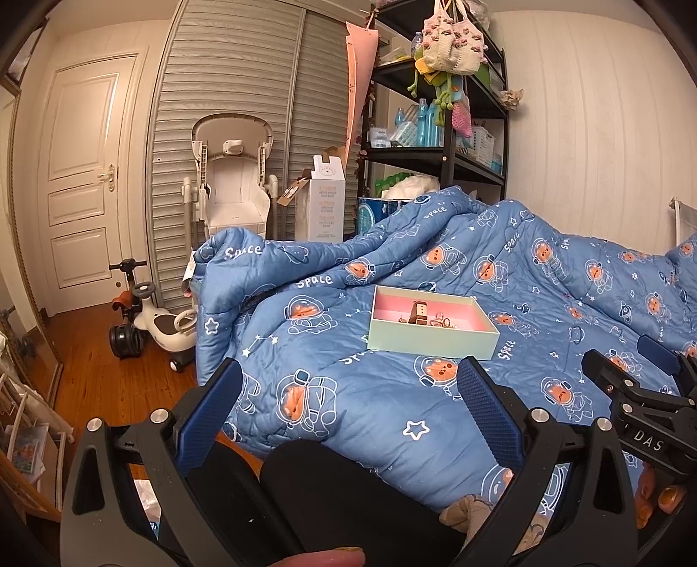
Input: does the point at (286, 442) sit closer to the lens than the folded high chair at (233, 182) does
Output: Yes.
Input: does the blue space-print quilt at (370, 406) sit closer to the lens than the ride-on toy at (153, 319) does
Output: Yes.
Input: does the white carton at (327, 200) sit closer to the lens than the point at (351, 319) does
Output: No.
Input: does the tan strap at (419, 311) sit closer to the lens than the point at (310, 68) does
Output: Yes.
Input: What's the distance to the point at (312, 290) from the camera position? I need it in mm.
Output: It's 505 mm away.
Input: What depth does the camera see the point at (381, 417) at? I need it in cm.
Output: Its depth is about 25.5 cm.
